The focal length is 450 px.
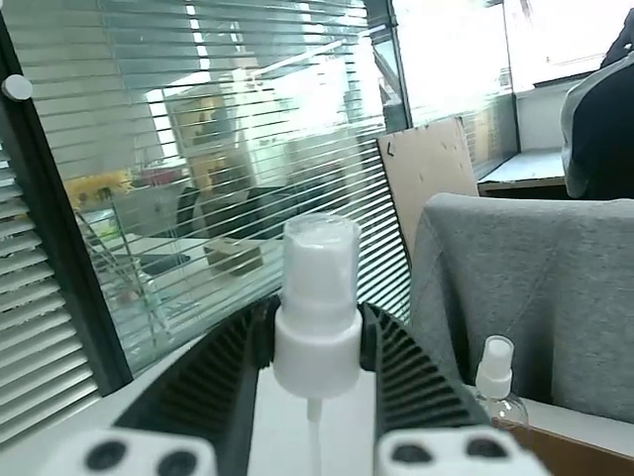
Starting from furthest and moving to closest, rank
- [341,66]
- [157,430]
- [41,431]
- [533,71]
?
[533,71] → [341,66] → [41,431] → [157,430]

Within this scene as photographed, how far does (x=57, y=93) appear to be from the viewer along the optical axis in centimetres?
65.4

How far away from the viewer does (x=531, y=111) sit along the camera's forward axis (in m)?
2.195

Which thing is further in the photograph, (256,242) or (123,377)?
(256,242)

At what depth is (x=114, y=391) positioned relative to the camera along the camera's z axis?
26.21 inches

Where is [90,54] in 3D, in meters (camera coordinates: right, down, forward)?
(-0.365, -0.286, 0.695)

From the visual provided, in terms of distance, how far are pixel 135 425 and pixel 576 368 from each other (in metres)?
0.462

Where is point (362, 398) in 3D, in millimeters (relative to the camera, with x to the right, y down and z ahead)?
(42, 185, 518)

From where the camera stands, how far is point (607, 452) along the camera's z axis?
31.2 cm

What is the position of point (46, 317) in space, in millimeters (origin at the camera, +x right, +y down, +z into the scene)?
(-387, 110, 621)

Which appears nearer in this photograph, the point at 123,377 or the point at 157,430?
the point at 157,430

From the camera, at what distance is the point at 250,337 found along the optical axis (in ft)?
0.364

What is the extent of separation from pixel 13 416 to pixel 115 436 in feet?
2.150

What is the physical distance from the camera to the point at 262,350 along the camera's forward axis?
0.378ft

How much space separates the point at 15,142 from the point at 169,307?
35.3cm

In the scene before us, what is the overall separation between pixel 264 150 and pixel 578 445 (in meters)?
0.803

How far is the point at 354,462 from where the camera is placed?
1.417 feet

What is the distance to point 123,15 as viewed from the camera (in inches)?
29.18

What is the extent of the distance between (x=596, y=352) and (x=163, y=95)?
75.2 centimetres

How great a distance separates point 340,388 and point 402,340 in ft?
0.087

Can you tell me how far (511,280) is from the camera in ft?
1.530

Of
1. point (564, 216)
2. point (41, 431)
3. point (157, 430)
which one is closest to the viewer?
point (157, 430)

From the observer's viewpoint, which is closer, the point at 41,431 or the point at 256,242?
the point at 41,431
